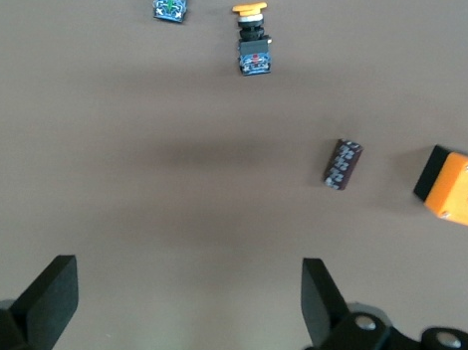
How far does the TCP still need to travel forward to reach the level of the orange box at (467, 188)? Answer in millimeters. 296 millimeters.
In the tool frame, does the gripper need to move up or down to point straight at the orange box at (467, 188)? Down.
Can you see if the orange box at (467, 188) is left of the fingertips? No.
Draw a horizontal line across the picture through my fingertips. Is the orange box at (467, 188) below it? No.
